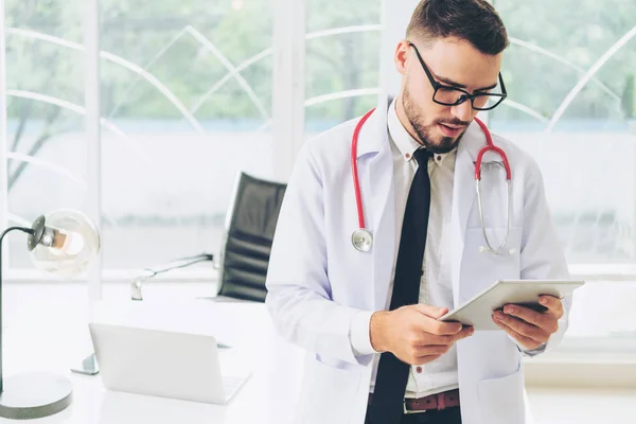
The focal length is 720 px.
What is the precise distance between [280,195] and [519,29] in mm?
1379

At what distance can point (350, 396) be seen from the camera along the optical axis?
4.24ft

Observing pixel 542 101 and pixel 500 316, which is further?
pixel 542 101

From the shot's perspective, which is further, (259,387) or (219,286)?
(219,286)

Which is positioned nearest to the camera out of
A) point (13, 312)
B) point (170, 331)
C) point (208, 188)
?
point (170, 331)

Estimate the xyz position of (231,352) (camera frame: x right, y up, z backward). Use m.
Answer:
(-0.23, -0.37, -1.90)

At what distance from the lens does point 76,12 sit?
4219 millimetres

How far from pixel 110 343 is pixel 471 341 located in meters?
0.79

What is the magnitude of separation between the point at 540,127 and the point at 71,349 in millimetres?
2254

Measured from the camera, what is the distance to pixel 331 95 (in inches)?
136

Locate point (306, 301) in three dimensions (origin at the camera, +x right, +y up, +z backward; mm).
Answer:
(-20, -163, -1306)

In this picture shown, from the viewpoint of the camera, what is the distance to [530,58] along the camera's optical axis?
3.21m

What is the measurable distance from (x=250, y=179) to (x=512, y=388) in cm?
151

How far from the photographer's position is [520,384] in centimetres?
137

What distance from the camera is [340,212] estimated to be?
135 cm

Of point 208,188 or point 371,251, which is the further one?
point 208,188

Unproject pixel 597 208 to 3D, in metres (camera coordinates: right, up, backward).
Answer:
(1.31, 0.02, -3.38)

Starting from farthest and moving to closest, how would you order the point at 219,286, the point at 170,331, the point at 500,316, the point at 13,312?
the point at 13,312 → the point at 219,286 → the point at 170,331 → the point at 500,316

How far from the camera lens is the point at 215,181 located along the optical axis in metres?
4.89

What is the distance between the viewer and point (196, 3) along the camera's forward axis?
13.0 feet

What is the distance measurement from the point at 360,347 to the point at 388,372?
0.10 m

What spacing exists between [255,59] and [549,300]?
286 cm

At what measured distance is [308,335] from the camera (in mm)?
1307
